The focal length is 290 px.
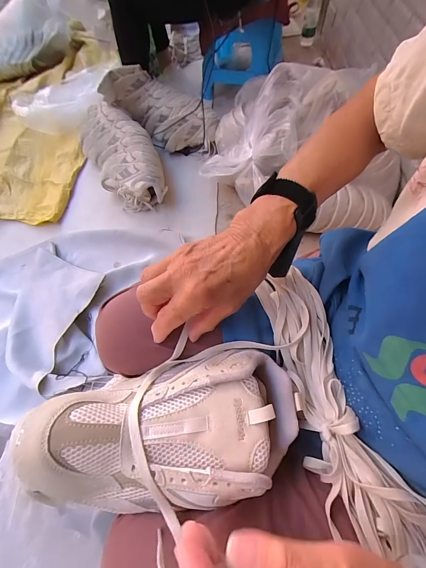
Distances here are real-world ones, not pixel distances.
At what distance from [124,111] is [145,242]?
0.555 meters

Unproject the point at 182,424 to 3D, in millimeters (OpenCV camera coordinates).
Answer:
(-24, 112, 231)

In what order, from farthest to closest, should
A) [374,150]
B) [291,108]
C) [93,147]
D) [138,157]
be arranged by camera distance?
[93,147], [138,157], [291,108], [374,150]

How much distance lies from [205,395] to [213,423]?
2.3 centimetres

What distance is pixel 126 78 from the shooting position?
1.045 m

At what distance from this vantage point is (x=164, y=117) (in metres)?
1.111

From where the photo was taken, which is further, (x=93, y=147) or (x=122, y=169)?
(x=93, y=147)

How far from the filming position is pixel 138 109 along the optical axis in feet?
3.691

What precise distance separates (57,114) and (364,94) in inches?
51.74

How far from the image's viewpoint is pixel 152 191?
971mm

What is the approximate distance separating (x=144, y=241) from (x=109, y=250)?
0.112 m

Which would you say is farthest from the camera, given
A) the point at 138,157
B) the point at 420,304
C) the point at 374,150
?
the point at 138,157

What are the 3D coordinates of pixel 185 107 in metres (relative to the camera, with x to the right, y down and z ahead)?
(-0.102, -0.645, 1.062)

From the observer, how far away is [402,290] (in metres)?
0.219

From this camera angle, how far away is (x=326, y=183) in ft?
0.925

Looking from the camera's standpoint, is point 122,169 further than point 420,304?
Yes

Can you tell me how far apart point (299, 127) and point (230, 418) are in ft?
2.471

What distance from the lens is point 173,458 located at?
0.224 meters

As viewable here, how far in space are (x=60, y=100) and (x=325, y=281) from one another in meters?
1.437

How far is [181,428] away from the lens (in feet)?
0.754

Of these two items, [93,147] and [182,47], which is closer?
[93,147]

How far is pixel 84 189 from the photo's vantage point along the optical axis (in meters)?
1.080

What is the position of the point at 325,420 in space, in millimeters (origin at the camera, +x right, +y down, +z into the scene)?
(105, 129, 273)
